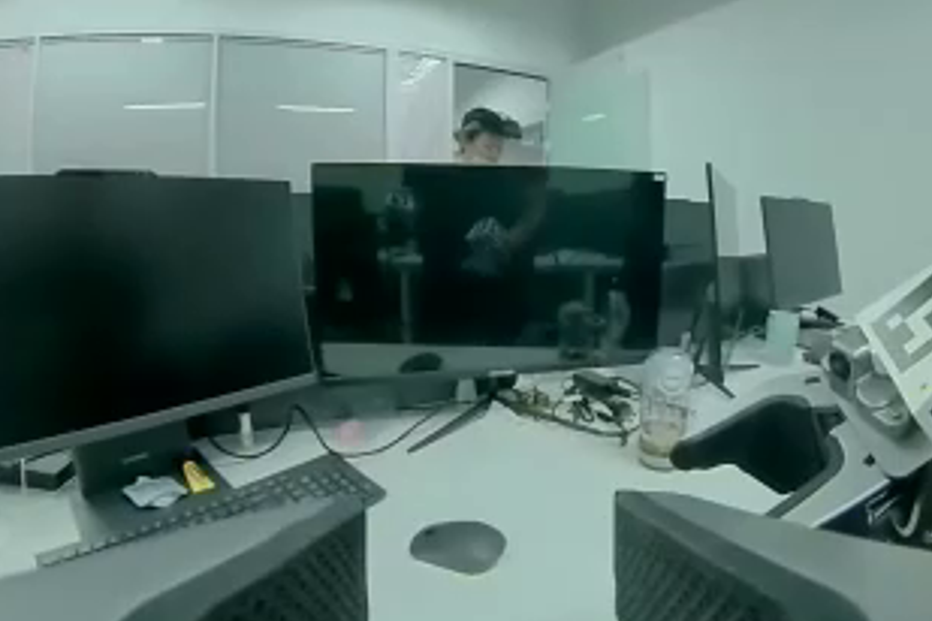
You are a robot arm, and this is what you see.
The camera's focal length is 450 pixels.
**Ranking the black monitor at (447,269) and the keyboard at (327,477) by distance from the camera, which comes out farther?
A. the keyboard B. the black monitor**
B. the black monitor

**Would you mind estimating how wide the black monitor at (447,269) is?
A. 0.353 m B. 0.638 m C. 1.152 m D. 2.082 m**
A. 0.353 m

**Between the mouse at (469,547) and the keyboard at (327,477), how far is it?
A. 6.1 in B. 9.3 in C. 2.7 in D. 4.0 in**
B. 9.3 in

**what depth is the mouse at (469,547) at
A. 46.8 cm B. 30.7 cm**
A. 46.8 cm

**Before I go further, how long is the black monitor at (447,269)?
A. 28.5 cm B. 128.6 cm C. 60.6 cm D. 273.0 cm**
C. 60.6 cm

